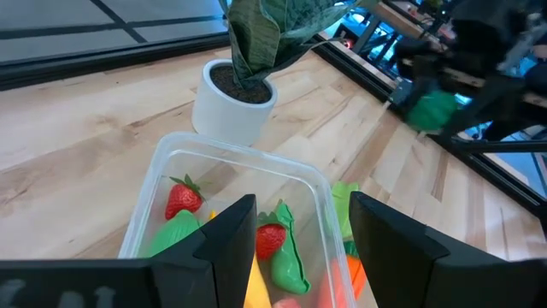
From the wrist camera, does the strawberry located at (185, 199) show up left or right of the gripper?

left

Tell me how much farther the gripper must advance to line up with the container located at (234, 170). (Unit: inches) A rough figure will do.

6

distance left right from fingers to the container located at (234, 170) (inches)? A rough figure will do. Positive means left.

2

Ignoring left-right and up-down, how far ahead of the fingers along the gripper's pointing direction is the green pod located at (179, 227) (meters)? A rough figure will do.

0.09

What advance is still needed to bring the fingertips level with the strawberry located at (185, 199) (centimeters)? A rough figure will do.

12

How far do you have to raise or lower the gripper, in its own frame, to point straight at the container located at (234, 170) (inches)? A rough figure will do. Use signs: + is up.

-2

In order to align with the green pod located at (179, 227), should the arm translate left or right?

left

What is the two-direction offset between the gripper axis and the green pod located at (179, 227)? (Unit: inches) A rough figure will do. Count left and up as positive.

[3, -3]

